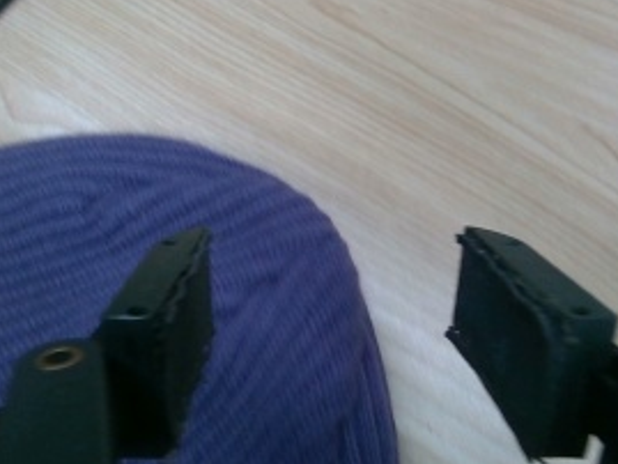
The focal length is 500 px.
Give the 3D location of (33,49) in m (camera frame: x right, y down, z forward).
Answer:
(-0.111, -0.074, 0.197)

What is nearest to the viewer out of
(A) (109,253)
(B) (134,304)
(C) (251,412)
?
(B) (134,304)

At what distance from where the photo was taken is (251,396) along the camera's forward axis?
13.9cm

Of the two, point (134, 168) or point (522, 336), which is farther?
point (134, 168)

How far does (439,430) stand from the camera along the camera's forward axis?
6.09 inches

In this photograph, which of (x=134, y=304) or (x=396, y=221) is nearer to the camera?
(x=134, y=304)

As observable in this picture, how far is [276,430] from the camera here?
0.455 feet

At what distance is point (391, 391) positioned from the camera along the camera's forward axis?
6.23 inches

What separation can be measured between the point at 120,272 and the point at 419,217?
0.103 meters

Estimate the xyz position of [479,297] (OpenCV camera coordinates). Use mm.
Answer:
(31, 12, 92)

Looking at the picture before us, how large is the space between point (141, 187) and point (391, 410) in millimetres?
108

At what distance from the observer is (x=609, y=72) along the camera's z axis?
0.638ft

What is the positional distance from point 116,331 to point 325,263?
0.096 meters

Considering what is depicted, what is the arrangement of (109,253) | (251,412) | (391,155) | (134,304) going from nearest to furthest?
(134,304) < (251,412) < (109,253) < (391,155)

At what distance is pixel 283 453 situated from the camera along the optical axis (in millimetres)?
138

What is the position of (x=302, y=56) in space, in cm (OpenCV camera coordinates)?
(-0.3, -6.9, 19.7)

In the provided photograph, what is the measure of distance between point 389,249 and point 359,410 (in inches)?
2.13

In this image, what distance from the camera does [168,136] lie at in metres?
0.185

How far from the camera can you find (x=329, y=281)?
0.516 ft

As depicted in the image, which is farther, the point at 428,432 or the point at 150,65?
the point at 150,65

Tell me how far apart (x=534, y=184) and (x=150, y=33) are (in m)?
0.159

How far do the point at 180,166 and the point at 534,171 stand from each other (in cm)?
12.6

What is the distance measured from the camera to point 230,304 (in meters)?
0.145
